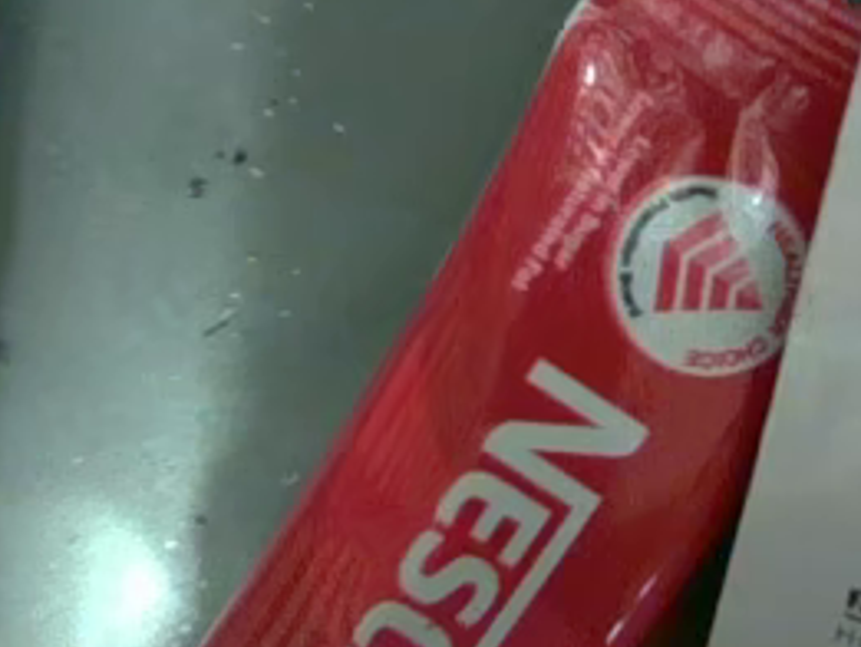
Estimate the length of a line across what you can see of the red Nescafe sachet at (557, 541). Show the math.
Actual size ≈ 2.8 cm
Edge pixels: (350, 418), (670, 609)
Apparent size = √((670 - 350)² + (609 - 418)²) = 373 px
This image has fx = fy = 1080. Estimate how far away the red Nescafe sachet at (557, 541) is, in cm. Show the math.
Distance from the camera = focal length × actual size / apparent size = 1080 × 2.8 / 373 = 8.1 cm
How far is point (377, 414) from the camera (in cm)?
8.3
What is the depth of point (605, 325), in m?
0.078
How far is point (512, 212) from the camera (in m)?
0.079
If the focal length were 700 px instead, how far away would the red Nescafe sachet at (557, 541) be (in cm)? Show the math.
Distance from the camera = focal length × actual size / apparent size = 700 × 2.8 / 373 = 5.3 cm
